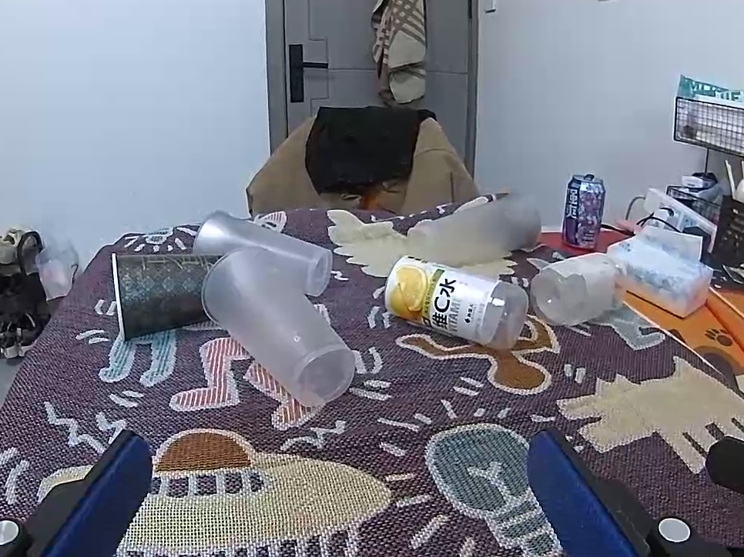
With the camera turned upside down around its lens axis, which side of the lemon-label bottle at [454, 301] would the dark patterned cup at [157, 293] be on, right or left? Right
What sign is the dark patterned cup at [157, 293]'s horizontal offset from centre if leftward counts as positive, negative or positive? Positive
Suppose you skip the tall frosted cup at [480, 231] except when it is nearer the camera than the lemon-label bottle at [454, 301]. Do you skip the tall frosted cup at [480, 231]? Yes
